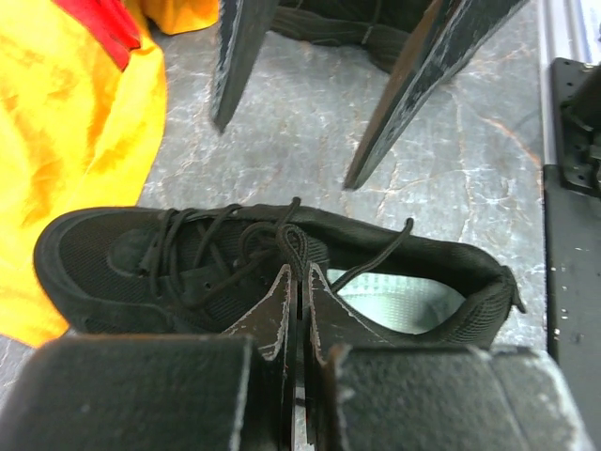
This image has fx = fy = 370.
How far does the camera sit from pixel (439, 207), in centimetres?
32.2 centimetres.
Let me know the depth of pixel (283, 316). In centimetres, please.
It's roughly 9.2 centimetres from the lens.
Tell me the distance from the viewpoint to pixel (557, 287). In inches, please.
Somewhere near 11.4 inches.
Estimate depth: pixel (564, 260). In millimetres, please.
Approximately 303 millimetres.
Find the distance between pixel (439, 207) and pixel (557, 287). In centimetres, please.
11.1 centimetres
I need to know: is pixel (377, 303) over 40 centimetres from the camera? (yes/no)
No.
